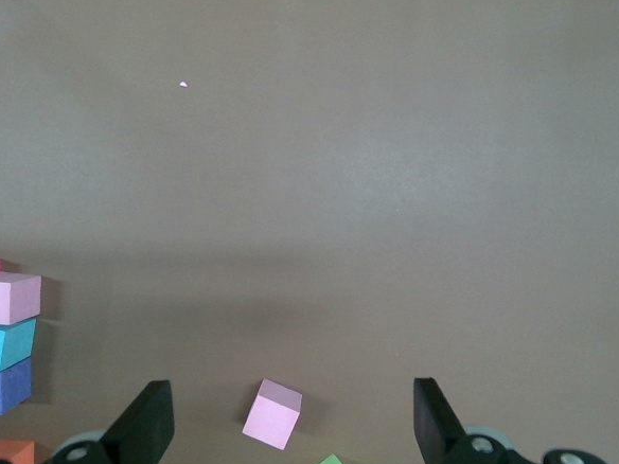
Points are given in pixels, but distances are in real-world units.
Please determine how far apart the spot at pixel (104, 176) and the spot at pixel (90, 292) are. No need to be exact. They're about 0.18 meters apart.
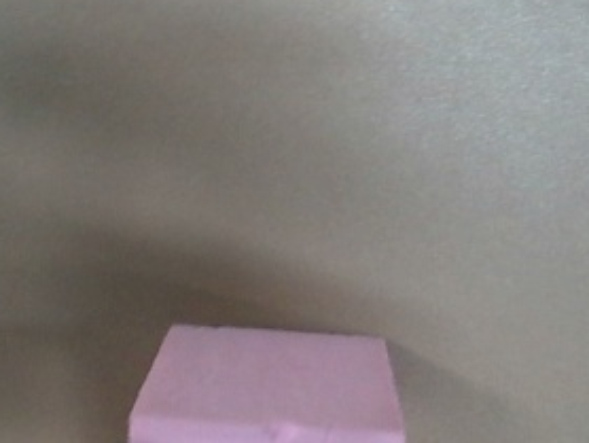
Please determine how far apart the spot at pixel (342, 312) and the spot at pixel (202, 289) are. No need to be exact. They're about 0.04 meters apart.
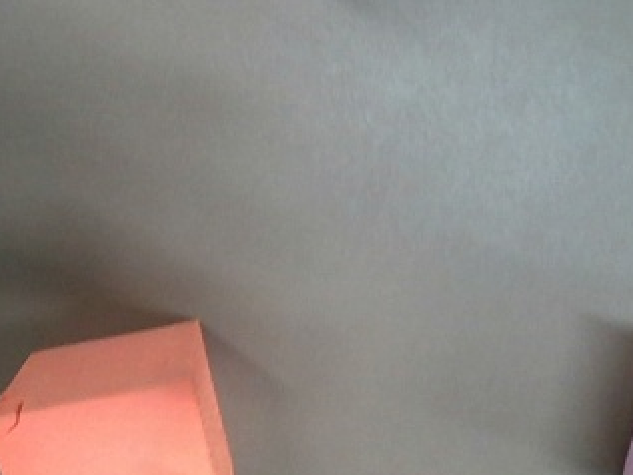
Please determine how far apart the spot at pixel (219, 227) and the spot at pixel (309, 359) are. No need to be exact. They're about 0.06 meters apart.
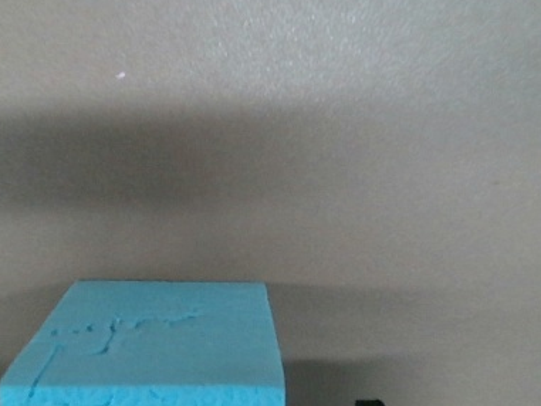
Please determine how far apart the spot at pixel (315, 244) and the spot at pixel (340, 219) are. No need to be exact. They're about 0.01 meters apart.
